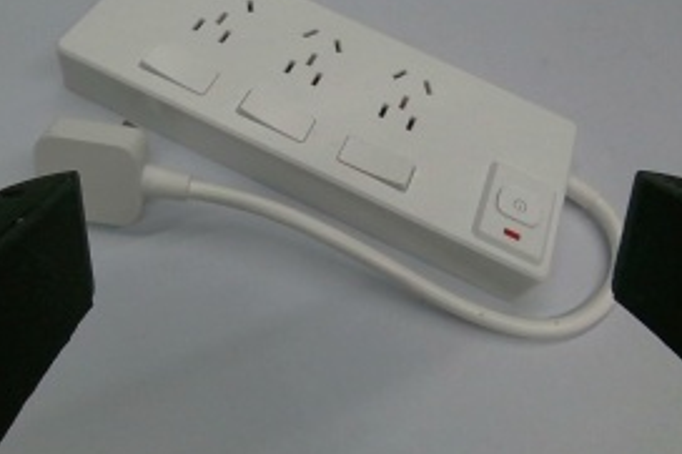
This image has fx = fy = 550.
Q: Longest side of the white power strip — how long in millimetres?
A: About 209 millimetres, I think.
